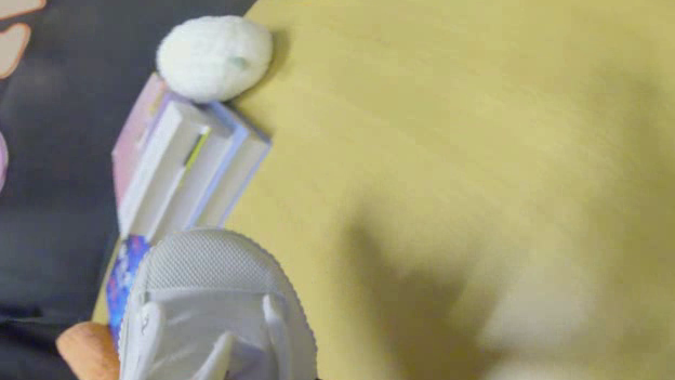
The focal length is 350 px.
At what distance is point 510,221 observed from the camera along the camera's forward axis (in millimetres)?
191

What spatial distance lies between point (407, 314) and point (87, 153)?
73.8 centimetres

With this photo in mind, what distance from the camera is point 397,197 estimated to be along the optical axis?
0.247 meters

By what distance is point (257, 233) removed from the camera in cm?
33.4

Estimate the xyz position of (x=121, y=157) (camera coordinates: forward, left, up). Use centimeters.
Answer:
(44.0, 30.2, 6.7)

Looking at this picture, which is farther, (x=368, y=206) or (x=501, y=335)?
(x=368, y=206)

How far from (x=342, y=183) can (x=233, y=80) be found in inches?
8.24

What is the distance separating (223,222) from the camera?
38.0cm

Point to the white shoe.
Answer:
(213, 327)

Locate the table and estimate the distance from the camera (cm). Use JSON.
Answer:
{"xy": [521, 175], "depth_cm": 19.4}

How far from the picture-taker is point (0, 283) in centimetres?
56.1

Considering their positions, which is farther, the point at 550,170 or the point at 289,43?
the point at 289,43

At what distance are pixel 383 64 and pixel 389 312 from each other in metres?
0.234

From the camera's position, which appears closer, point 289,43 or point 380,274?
point 380,274

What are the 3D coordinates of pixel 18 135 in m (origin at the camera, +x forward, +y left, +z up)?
(0.502, 0.633, 0.173)

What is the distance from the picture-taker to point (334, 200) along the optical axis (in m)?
0.284

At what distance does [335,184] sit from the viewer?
289 millimetres

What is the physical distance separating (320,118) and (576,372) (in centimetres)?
30.2

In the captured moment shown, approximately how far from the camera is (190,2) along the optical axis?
1.831 feet
